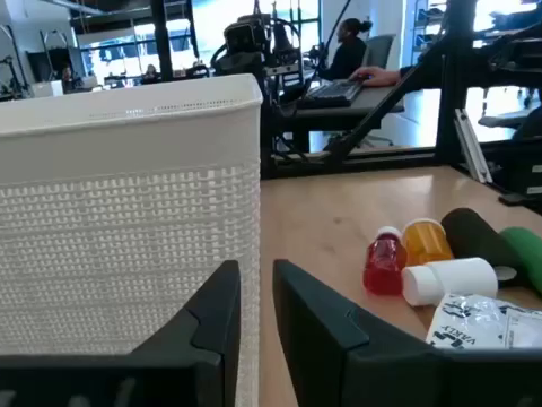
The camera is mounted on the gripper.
<question>Please state the horizontal and vertical adjustment that aligns the gripper's axis with the white printed packet at (478, 322). I need it in centimetres. Answer in JSON. Use signs: + is left and up.</question>
<answer>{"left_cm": -19.0, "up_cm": -12.4}</answer>
<question>Determine the vertical component, in the gripper camera image, of the white cylinder at (465, 276)'s offset from the gripper's pointing line. I need it in centimetres. Answer in JSON. Count up as positive.</question>
<answer>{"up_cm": -12.1}</answer>
<question>how far left or right do the fingers have to go to be in line with the bottle at (387, 252)
I need it in centimetres. Answer in JSON. Positive means left.</question>
<answer>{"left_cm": -17.3}</answer>
<question>If the gripper were to line up with the white cylinder at (465, 276), would it shift left or right? Answer in JSON.</question>
<answer>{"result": "right"}</answer>
